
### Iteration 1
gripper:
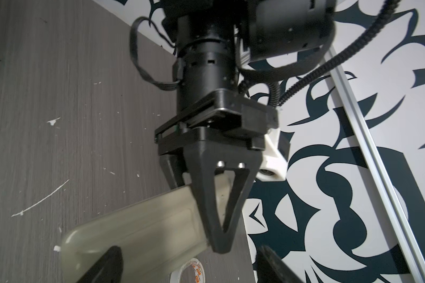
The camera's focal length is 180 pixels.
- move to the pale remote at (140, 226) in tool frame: 0.029 m to the left, then 0.001 m up, then 0.017 m forward

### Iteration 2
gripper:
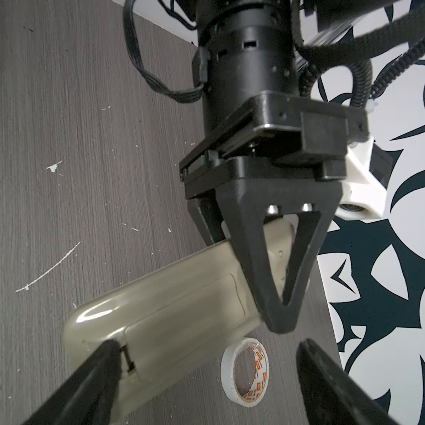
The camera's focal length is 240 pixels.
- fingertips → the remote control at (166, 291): 0.030 m
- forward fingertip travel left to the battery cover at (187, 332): 0.014 m
